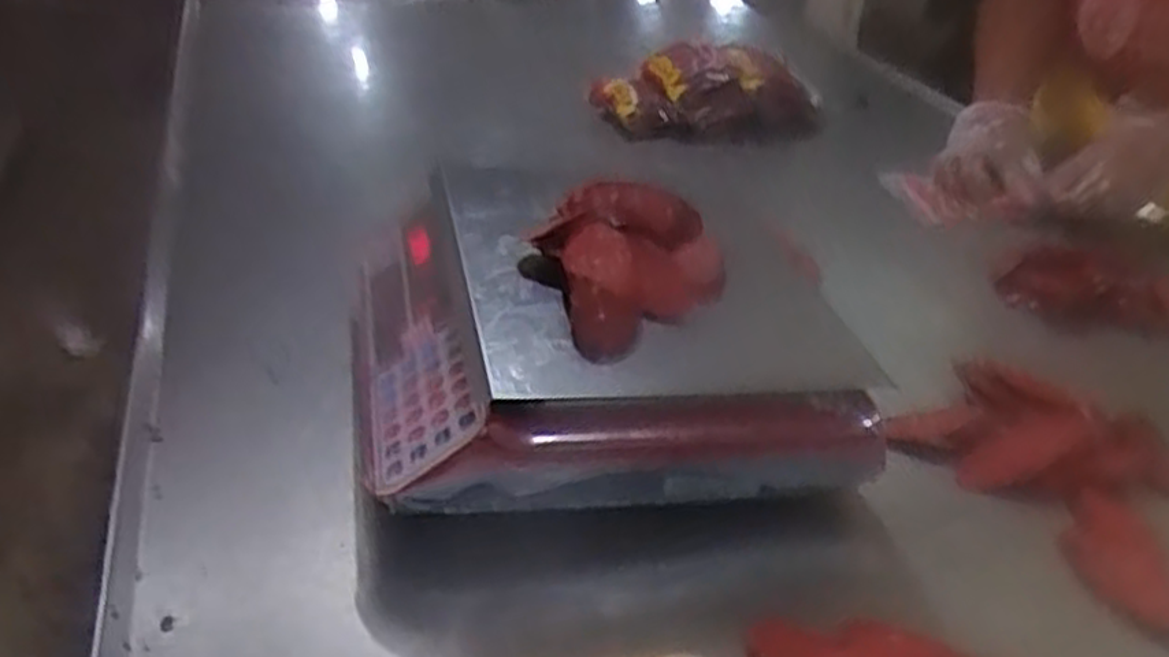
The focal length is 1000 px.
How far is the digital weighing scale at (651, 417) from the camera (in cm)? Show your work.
Edges: (352, 378), (887, 378)
Physical size ≈ 40.4 cm
Size in pixels = 887 − 352 = 535 px
Depth = focal length × physical size / size in pixels = 1000 × 40.4 / 535 = 75.5 cm
